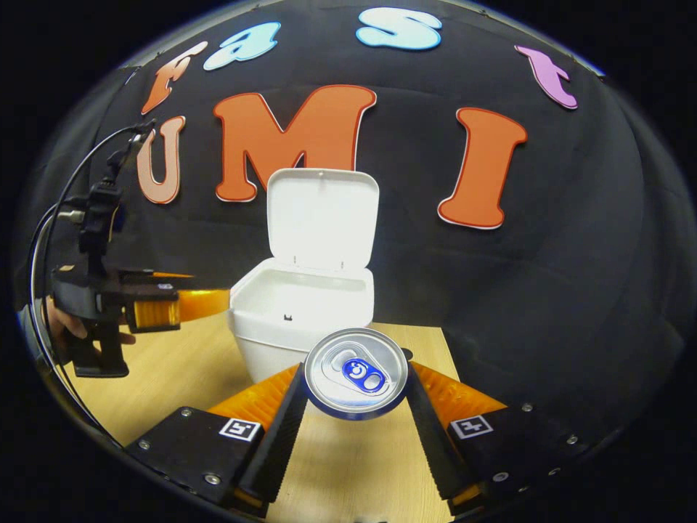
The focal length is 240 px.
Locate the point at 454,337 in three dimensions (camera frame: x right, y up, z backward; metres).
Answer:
(0.343, -0.278, -0.659)

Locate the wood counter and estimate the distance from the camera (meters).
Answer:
[176,378], 0.349 meters

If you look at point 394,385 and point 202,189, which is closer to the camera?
point 394,385

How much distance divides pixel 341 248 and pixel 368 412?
0.330 metres

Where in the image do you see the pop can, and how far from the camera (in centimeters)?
[356,382], 11.5 centimeters

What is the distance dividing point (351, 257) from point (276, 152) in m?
0.277

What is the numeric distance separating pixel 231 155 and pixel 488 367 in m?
0.951

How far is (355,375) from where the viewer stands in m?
0.117

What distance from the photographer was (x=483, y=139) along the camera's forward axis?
330 mm

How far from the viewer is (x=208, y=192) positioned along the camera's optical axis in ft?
1.504

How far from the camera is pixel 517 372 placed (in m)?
0.471

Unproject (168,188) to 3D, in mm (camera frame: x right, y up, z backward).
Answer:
(-489, 228, -454)

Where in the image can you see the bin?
[300,319]

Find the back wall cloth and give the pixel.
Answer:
[576,290]

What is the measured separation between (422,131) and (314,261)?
34.4cm

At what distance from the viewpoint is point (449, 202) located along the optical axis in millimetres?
421

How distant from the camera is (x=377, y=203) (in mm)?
359

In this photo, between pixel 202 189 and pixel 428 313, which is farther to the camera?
pixel 428 313

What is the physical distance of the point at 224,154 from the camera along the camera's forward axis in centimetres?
39.8

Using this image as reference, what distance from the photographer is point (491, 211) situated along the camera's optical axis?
41.5 centimetres

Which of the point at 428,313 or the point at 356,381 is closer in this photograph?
the point at 356,381
